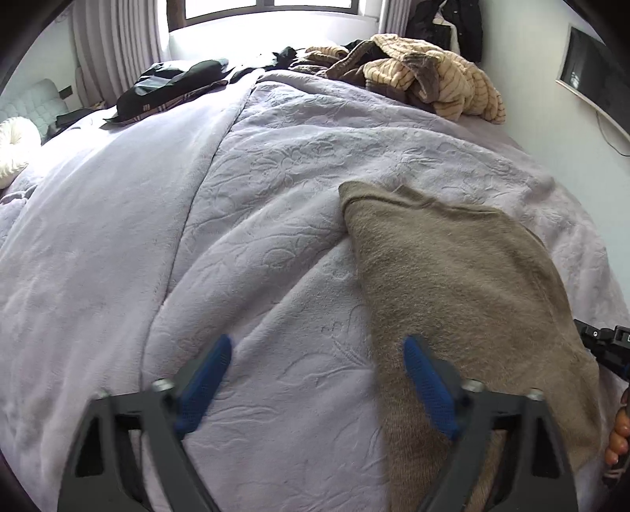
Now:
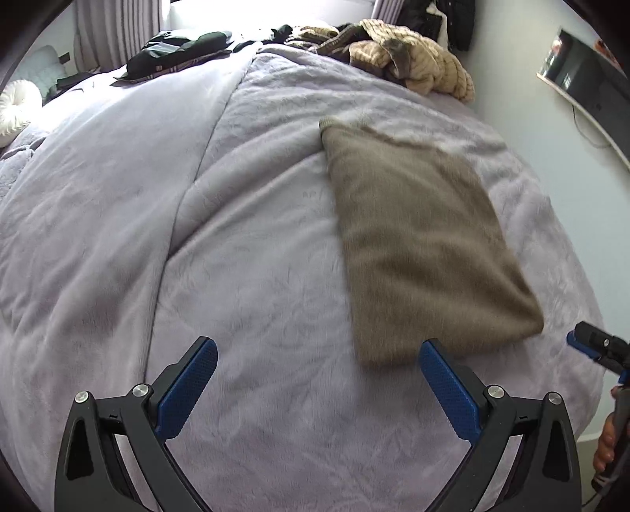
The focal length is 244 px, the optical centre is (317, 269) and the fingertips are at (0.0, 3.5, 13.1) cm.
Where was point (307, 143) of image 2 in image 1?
[323, 228]
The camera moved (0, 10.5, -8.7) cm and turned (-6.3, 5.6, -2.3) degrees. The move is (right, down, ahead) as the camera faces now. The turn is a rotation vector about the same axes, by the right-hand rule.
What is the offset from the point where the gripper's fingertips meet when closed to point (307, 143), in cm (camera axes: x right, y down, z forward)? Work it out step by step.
In image 1: (323, 228)
Lens distortion: too large to triangulate
Depth ~ 28.3 cm
Right of the camera ~ -1.2 cm
Down from the camera ~ -16.1 cm
From the fingertips = (right, down, depth) - fingertips = (-1.2, -16.1, 28.3) - (0.0, 3.5, 13.1) = (-1.2, -19.6, 15.2) cm
Would the fingertips close on that exact spot? no
